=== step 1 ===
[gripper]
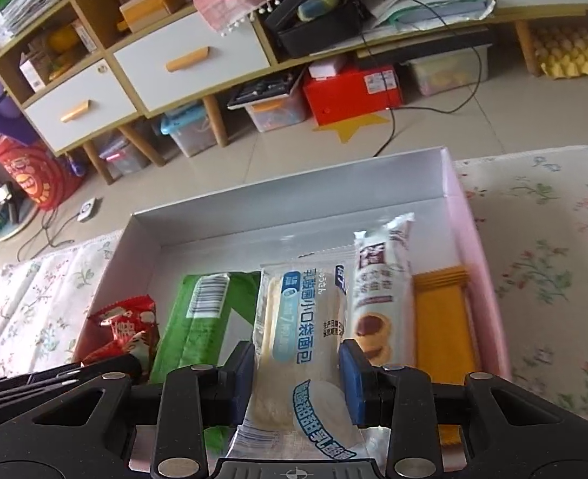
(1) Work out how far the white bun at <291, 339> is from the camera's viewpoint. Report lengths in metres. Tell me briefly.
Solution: Looks like 0.126 m.
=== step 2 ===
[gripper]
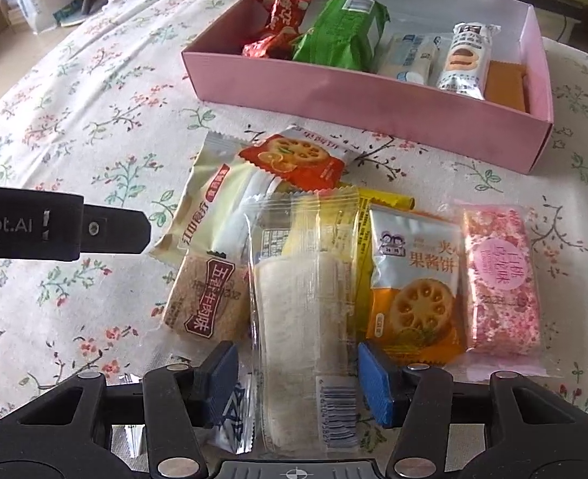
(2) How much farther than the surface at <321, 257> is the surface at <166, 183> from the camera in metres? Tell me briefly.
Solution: 0.086 m more distance.
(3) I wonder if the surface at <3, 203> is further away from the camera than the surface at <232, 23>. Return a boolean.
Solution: false
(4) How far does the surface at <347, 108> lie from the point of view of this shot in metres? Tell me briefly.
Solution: It's roughly 0.246 m from the lens.
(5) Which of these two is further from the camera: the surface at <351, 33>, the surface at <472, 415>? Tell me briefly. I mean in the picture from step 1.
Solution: The surface at <351, 33> is farther.
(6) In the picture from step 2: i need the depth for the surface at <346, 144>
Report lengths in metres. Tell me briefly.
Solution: I'd estimate 0.252 m.
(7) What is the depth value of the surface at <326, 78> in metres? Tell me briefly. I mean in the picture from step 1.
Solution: It's roughly 0.908 m from the lens.
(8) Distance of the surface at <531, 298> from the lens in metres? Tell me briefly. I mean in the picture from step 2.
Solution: 0.154 m or so.
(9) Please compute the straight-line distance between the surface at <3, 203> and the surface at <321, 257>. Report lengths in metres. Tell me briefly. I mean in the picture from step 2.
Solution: I get 0.116 m.
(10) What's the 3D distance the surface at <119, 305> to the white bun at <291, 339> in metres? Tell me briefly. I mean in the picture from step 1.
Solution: Straight line: 0.174 m.
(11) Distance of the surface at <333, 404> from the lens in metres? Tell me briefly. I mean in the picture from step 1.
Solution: 0.112 m, roughly.
